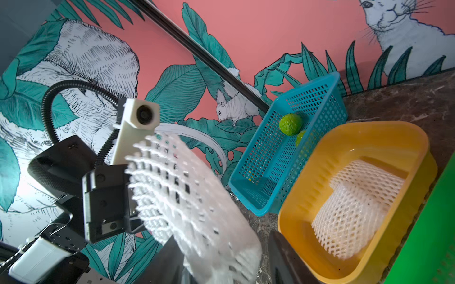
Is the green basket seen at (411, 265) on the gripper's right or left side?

Going by the photo, right.

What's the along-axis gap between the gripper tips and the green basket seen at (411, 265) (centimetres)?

1.9 cm in the pointing direction.

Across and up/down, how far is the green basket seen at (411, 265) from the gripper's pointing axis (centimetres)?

It's 16.2 cm right and 6.1 cm down.

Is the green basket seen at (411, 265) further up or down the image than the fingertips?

In the image, the green basket seen at (411, 265) appears further down.

